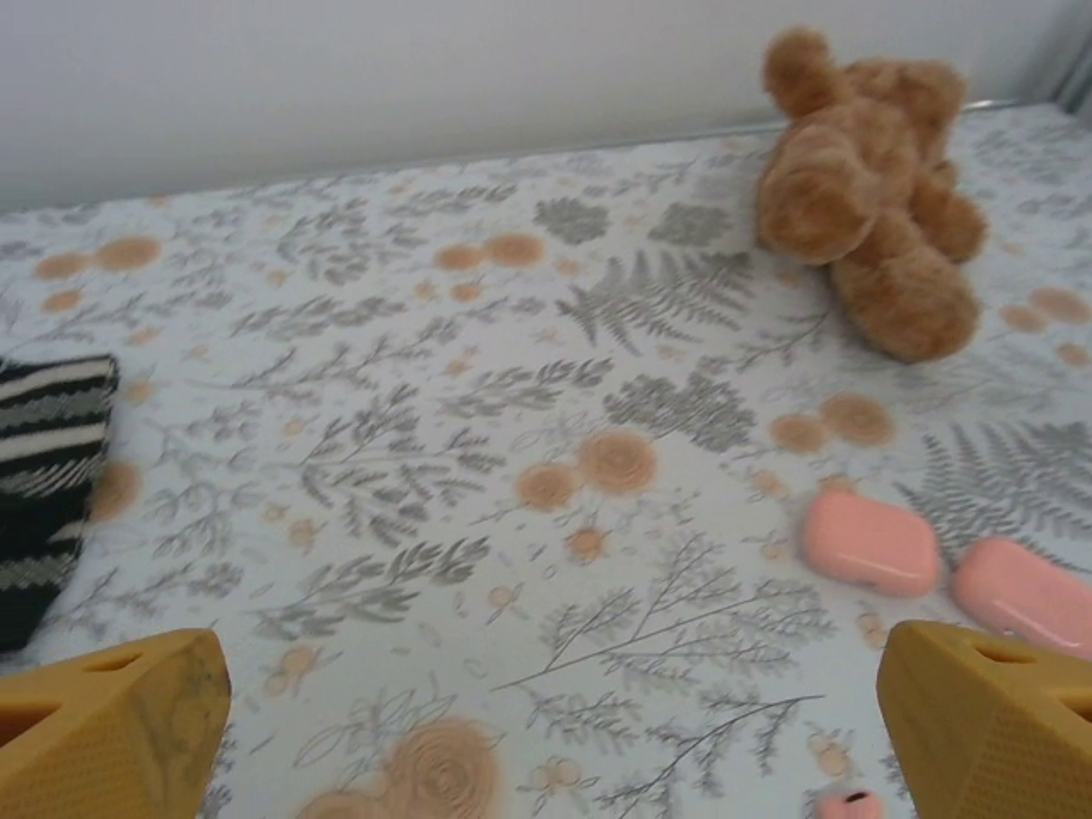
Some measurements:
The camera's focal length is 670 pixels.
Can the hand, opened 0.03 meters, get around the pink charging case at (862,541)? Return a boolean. False
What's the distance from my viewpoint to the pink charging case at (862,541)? 30.7 centimeters
